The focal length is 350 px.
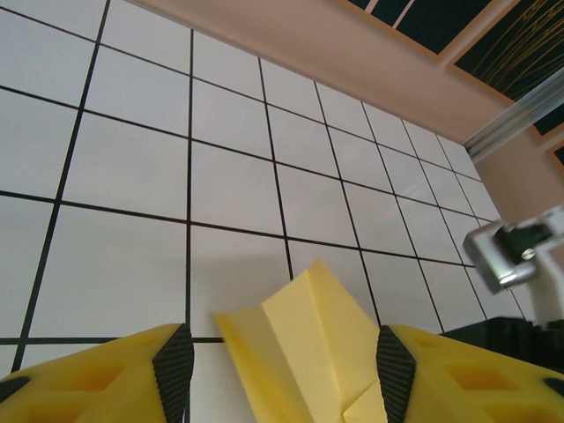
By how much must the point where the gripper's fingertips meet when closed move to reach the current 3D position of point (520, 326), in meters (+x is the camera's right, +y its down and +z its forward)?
(0.134, 0.030, 0.101)

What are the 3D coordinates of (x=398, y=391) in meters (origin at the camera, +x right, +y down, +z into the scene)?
(0.027, 0.041, 0.080)

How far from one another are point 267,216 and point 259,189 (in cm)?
3.2

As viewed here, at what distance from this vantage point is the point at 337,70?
588 millimetres

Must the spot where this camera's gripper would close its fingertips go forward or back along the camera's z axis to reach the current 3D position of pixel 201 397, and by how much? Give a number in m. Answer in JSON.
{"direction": "forward", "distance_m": 0.144}

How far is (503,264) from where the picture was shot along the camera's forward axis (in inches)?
8.25

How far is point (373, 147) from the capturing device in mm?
539

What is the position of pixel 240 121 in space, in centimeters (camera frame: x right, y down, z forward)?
(-4.7, -10.9, 41.1)

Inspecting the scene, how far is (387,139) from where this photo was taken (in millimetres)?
577

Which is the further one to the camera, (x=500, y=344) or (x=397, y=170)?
(x=397, y=170)

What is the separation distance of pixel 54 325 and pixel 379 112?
0.570 metres

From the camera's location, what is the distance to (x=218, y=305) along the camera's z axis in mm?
280

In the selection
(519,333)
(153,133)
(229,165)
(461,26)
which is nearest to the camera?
(519,333)

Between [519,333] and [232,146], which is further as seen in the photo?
[232,146]

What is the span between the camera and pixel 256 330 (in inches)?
10.58

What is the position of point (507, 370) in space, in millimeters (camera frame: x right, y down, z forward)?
(43, 30, 65)

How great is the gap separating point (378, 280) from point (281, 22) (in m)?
0.388

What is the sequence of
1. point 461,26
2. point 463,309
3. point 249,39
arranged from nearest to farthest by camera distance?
1. point 463,309
2. point 249,39
3. point 461,26

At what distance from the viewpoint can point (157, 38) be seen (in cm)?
41.2

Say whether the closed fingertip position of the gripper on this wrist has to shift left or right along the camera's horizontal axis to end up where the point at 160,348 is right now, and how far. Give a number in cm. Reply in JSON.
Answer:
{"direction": "left", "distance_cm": 2.7}

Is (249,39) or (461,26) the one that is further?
(461,26)

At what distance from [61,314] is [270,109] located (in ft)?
1.084

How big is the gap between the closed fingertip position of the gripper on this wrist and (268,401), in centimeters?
18.7

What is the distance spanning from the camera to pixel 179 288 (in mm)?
270

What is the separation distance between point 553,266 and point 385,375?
174 millimetres

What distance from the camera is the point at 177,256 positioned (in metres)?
0.283

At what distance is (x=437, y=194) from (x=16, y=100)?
0.556 m
